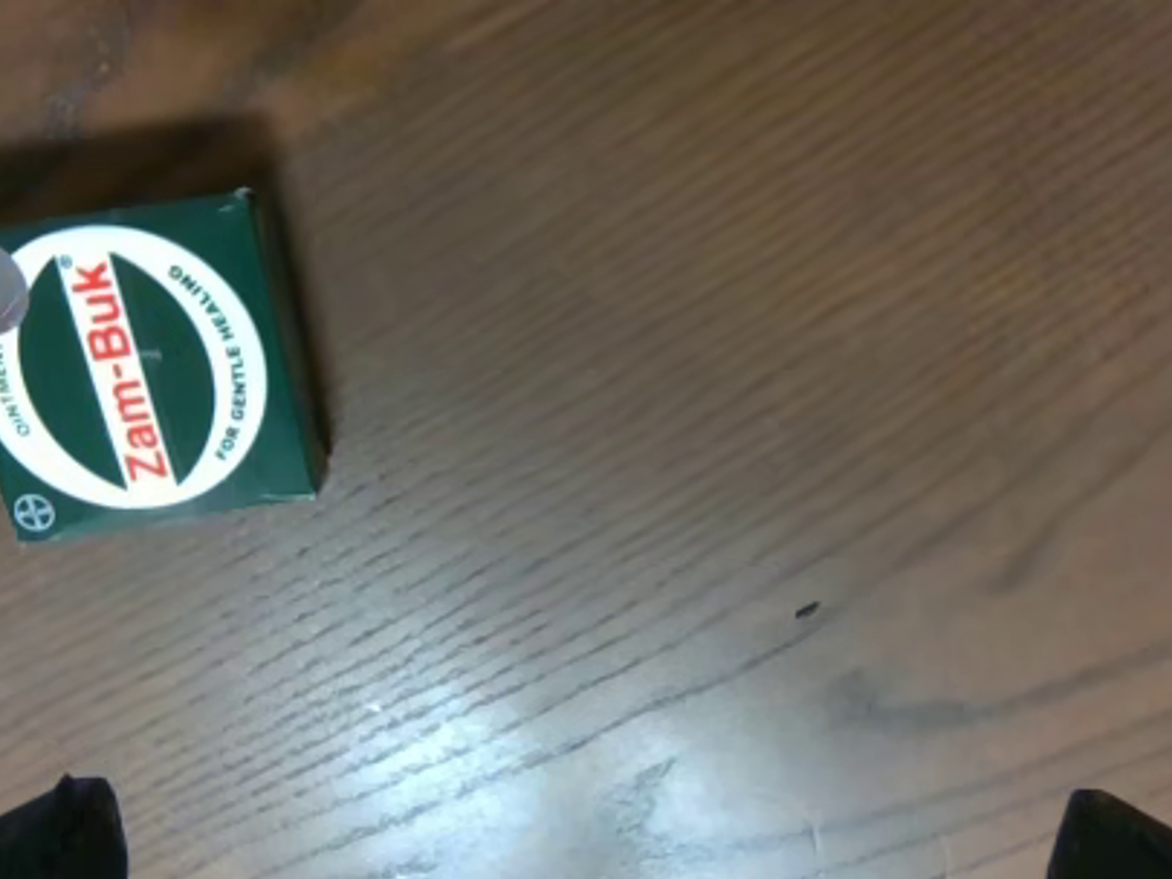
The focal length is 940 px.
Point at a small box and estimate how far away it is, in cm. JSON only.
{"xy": [140, 391], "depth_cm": 18.3}
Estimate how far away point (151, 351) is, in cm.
18.1
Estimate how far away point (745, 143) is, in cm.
20.7
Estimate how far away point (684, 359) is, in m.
0.22
